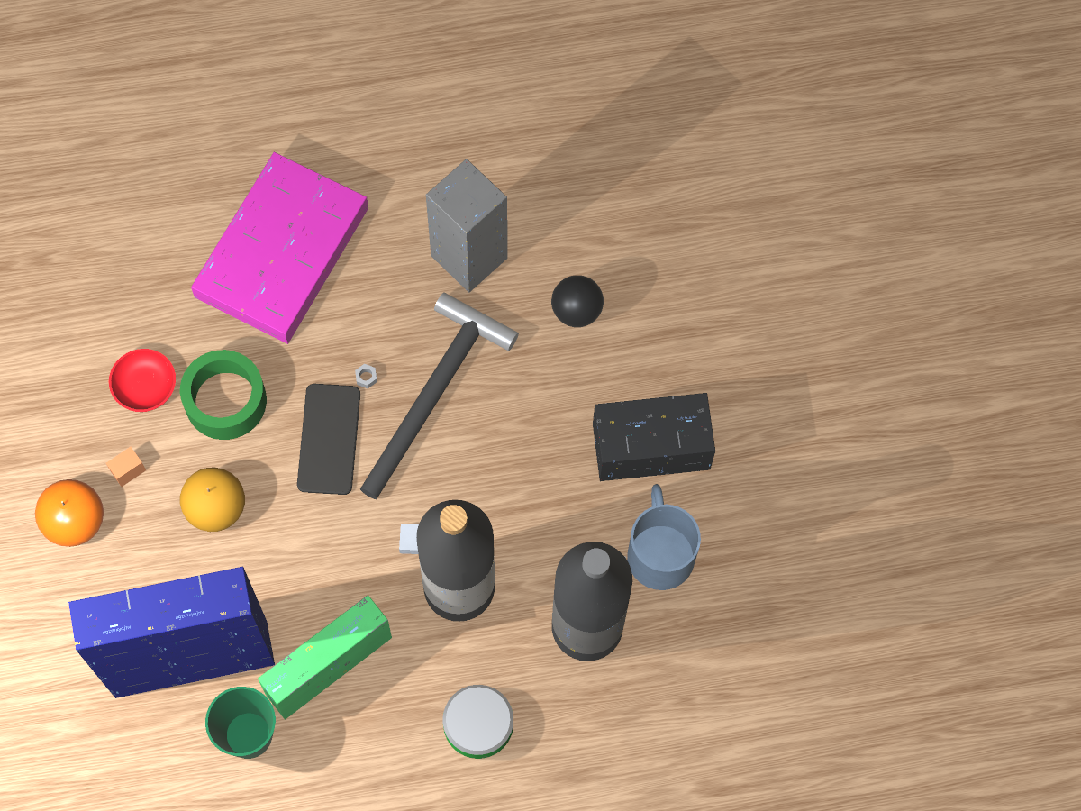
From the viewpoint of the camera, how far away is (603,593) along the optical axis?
2.564 meters

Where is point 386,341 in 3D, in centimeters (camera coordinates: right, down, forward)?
(-19.8, -8.2, 294.0)

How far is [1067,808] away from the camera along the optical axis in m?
2.759

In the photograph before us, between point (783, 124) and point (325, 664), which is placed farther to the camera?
point (783, 124)

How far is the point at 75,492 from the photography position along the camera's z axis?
279.5 centimetres

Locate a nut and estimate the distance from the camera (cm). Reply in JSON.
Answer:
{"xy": [366, 382], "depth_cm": 290.7}

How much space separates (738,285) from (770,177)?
0.159 metres

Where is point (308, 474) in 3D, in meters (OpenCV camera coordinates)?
(-0.290, 0.086, 2.873)

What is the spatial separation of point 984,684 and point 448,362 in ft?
2.542

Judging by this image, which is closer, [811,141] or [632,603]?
[632,603]

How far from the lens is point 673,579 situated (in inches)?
110.11

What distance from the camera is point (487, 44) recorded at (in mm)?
3077

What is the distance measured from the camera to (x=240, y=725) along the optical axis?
277.5 centimetres

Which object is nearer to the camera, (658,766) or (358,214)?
(658,766)

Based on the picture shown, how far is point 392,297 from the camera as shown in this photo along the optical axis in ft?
9.708

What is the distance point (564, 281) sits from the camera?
2909mm

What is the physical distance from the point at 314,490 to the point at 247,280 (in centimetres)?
28.6

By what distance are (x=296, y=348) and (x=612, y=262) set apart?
0.422m
